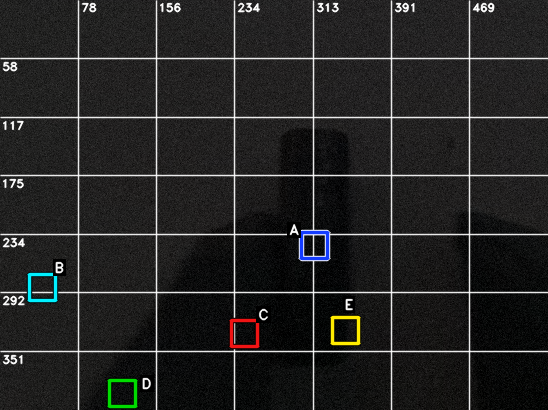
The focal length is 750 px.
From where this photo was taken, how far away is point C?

3 inches

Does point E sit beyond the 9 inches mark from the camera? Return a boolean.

false

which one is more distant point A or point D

point A

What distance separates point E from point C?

1 inch

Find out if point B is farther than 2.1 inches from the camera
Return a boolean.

true

